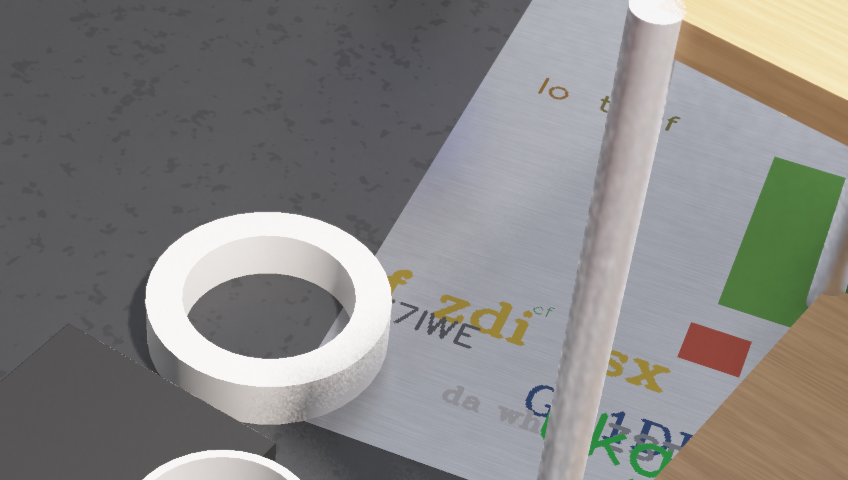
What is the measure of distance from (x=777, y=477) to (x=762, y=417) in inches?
1.29

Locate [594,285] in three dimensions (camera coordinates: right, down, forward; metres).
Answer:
(0.052, 0.014, 0.538)

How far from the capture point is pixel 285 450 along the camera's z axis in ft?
2.417

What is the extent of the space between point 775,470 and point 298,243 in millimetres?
234

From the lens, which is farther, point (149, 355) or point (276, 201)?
point (276, 201)

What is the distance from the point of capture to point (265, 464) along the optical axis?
584 millimetres

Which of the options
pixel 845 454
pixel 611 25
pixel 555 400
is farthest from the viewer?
pixel 611 25

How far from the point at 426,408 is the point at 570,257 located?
12.1cm

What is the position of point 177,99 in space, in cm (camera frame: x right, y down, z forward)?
(-12.6, -7.2, 89.9)

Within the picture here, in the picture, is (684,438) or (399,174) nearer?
(684,438)

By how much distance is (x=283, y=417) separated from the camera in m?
0.744

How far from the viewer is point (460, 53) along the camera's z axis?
94.6cm

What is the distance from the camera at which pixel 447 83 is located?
92.6 centimetres

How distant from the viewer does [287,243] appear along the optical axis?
2.619 feet

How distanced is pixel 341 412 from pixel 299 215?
10.3cm

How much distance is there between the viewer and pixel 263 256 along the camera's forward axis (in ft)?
2.638

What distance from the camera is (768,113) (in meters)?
0.928

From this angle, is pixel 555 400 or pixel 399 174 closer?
pixel 555 400

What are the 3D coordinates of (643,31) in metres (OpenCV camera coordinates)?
(0.059, -0.056, 0.472)

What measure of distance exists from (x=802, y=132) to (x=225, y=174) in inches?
11.91

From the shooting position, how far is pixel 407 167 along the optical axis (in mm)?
874

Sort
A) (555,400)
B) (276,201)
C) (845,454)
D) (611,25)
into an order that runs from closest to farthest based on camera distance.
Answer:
(555,400) < (845,454) < (276,201) < (611,25)

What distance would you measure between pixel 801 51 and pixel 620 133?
5.8 centimetres
